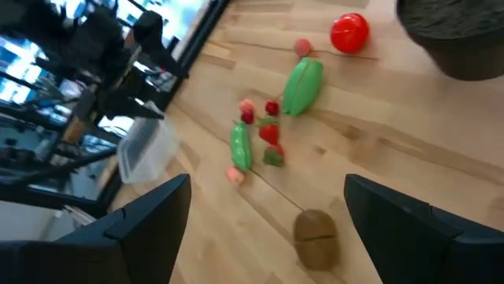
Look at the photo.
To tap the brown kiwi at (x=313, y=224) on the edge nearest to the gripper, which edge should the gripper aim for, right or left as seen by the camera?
Left.
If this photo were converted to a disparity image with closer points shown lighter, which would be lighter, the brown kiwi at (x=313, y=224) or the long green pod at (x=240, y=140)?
The brown kiwi.
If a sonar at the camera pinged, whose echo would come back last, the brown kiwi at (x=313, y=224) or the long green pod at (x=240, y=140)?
The long green pod.
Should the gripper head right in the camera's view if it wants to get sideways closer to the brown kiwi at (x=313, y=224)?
Yes.
